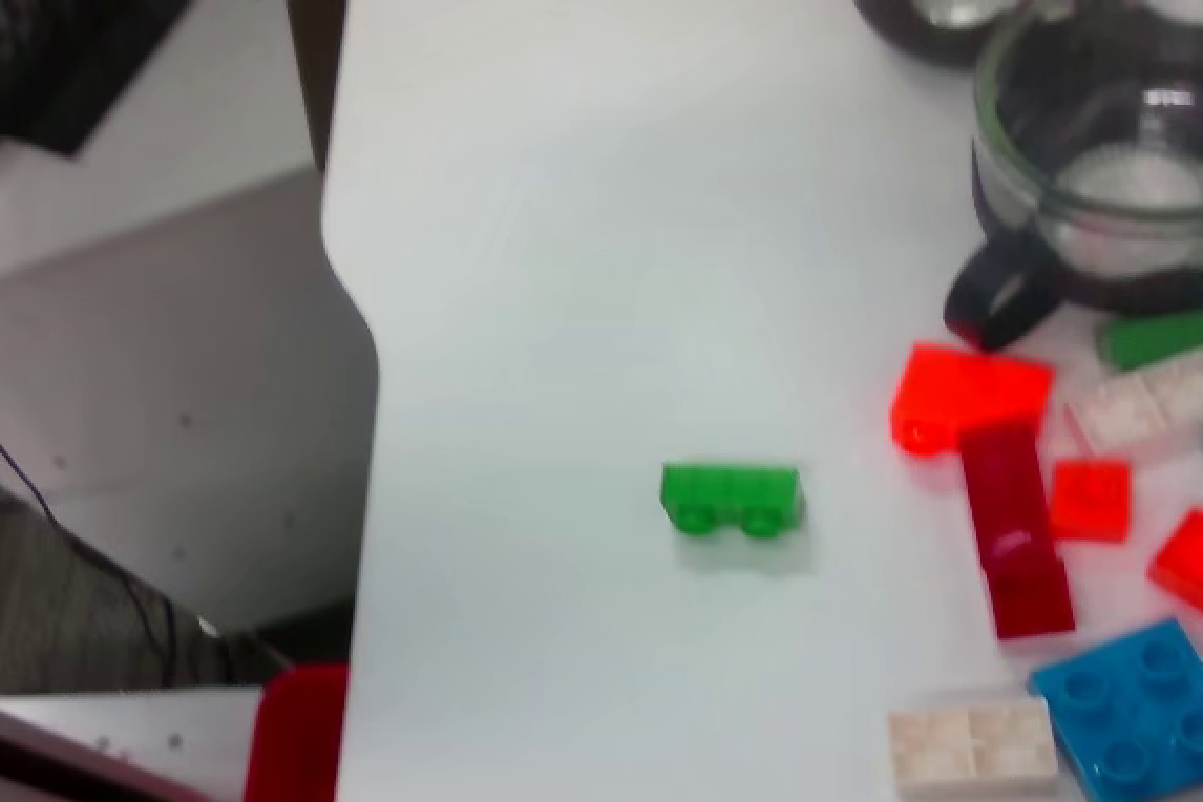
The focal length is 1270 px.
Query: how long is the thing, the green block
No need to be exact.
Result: 3 cm.
